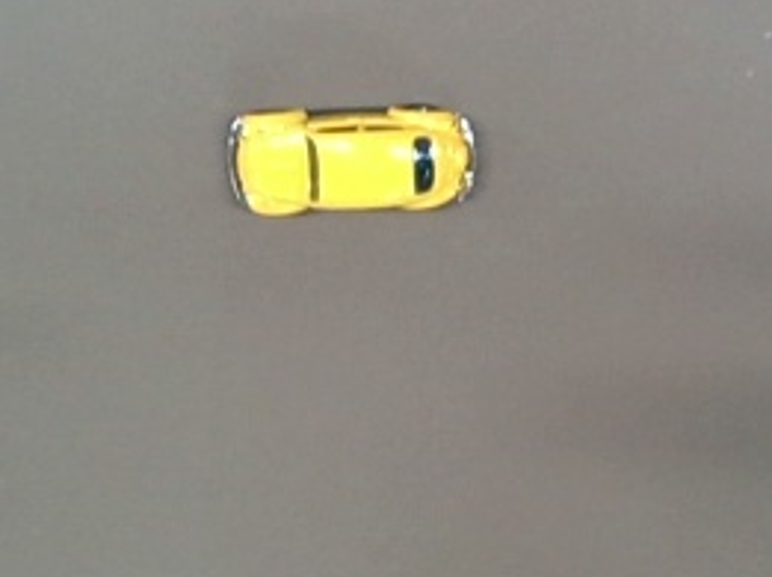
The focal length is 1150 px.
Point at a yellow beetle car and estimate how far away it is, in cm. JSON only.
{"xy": [403, 158], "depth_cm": 50.7}
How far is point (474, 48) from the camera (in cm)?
52.9
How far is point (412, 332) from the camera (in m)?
0.56
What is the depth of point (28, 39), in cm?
52.2
